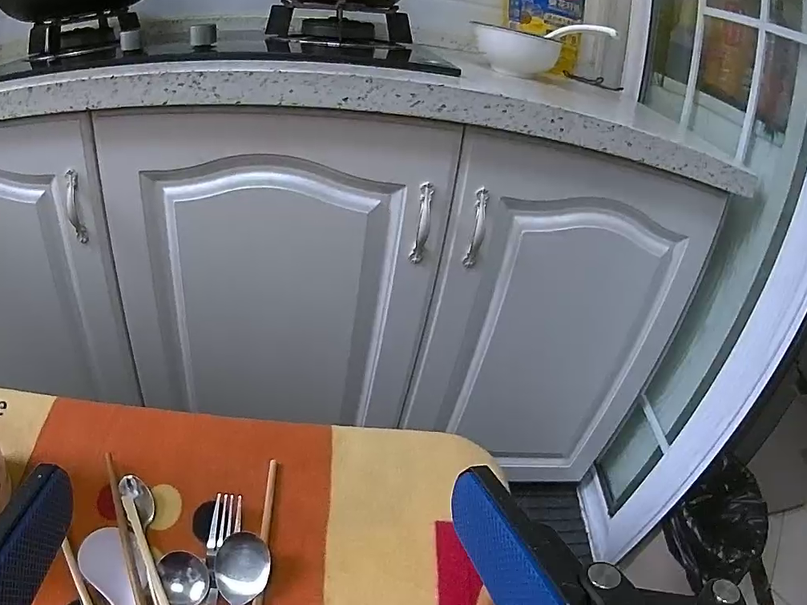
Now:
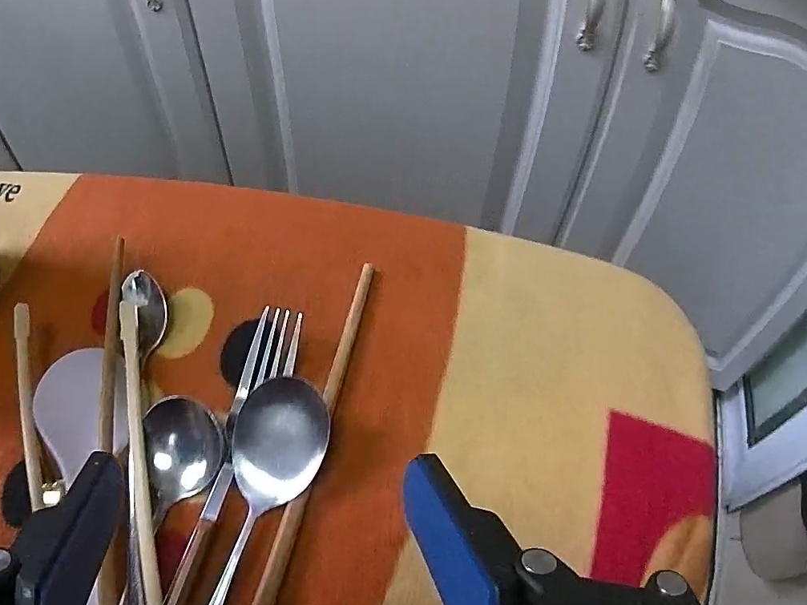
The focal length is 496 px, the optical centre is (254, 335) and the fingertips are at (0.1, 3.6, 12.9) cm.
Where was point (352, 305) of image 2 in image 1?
[267, 487]
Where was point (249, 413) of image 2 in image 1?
[222, 555]
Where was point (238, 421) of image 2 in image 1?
[216, 560]
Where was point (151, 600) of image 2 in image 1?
out of view
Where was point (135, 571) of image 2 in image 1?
out of view
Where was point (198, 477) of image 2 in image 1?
[199, 594]
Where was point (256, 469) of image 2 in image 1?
[232, 585]
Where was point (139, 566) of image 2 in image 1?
out of view
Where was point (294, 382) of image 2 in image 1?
[246, 535]
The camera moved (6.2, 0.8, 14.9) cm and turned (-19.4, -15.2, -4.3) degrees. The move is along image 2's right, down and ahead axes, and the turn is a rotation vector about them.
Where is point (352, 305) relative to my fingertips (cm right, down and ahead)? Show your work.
In image 1: (267, 487)
Lens distortion: small
With the camera's turn undone = (267, 487) rotated by (19.4, 15.2, 4.3) degrees = (395, 322)
Parallax in x = 395 - 352 = 43 px
Pixels from centre = 395 - 254 = 141 px
Depth = (focal length · move right - pixels from centre · move ahead) / parallax = (496 · 6.2 - 141 · 14.9) / 43 = (3075.2 - 2100.9) / 43 = 974.3 / 43 = 22.7 cm
Right of the camera = (x - centre x) · depth / focal length = (352 - 254) · 22.7 / 496 = 4.5 cm
Down from the camera = (y - centre y) · depth / focal length = (305 - 335) · 22.7 / 496 = -1.4 cm
From the fingertips = (right, down, depth) - fingertips = (4.5, -1.4, 22.7) - (0.1, 3.6, 12.9) = (4.4, -5.0, 9.8) cm
Between the fingers? no
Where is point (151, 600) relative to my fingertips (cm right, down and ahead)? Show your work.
In image 1: out of view, so can't triangulate
Depth ≈ 16.5 cm
Right of the camera ≈ -3.9 cm
Down from the camera ≈ 10.0 cm
From the fingertips = (right, down, depth) - fingertips = (-3.9, 10.0, 16.5) - (0.1, 3.6, 12.9) = (-4.0, 6.4, 3.6) cm
Between the fingers? no
